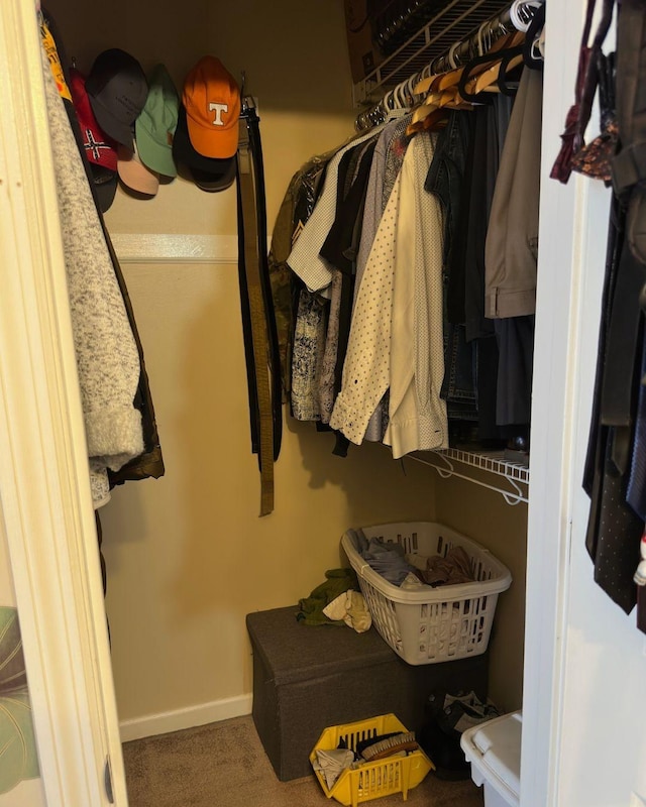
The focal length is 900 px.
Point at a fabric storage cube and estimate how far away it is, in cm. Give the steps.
Position in the image: (335, 684)
Endpoints: (254, 688), (487, 676)
Apparent span = sqrt((487 - 254)^2 + (688 - 676)^2) = 233 px
Physical span ≈ 62.2 cm
Depth = focal length * physical span / apparent span = 900 * 62.2 / 233 = 240.3 cm
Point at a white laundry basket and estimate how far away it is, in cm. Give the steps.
Position in the image: (430, 606)
Endpoints: (347, 532), (489, 639)
Apparent span = sqrt((489 - 347)^2 + (639 - 532)^2) = 178 px
Physical span ≈ 46.6 cm
Depth = focal length * physical span / apparent span = 900 * 46.6 / 178 = 235.6 cm
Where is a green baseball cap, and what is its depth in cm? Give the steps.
Position in the image: (158, 123)
Endpoints: (156, 171), (160, 65)
Apparent span = sqrt((160 - 156)^2 + (171 - 65)^2) = 106 px
Physical span ≈ 27.4 cm
Depth = focal length * physical span / apparent span = 900 * 27.4 / 106 = 232.6 cm
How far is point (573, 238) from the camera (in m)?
1.41
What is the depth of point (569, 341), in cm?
143.2
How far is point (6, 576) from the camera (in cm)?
127.2
